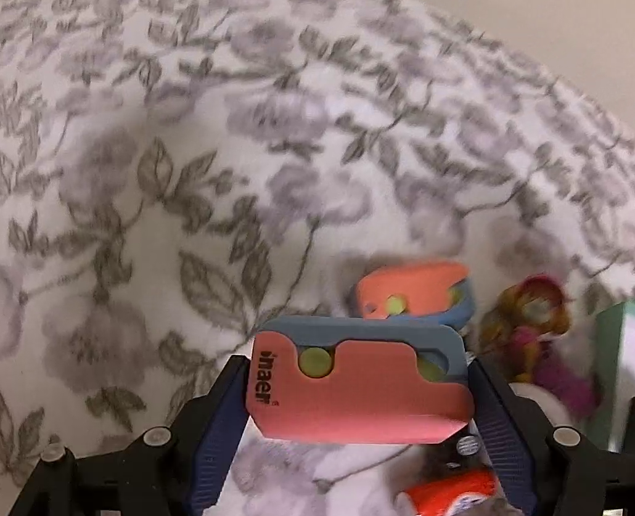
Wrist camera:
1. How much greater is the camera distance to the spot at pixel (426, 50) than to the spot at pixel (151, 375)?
144 mm.
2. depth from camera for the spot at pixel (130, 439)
164 mm.
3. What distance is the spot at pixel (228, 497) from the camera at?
160 mm.
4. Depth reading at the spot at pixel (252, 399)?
104 mm.
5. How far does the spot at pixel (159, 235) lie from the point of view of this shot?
212 mm.
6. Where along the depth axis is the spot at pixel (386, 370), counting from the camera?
109 mm.
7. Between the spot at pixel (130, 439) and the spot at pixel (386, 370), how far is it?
145 mm.
